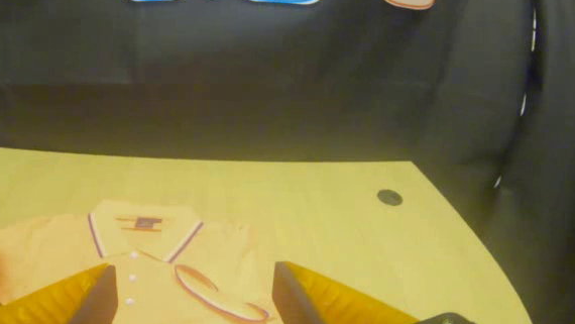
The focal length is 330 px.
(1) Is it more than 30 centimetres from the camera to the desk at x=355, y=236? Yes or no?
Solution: Yes
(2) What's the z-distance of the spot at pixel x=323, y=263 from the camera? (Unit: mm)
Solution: Approx. 439 millimetres
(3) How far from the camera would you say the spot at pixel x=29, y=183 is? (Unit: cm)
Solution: Approx. 43.8 centimetres
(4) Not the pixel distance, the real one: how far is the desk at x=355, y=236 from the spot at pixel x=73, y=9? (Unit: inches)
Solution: Approx. 26.3 inches
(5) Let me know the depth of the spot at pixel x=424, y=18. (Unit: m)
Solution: Approx. 0.581 metres
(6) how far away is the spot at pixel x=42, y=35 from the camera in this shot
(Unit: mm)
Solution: Approx. 432 millimetres
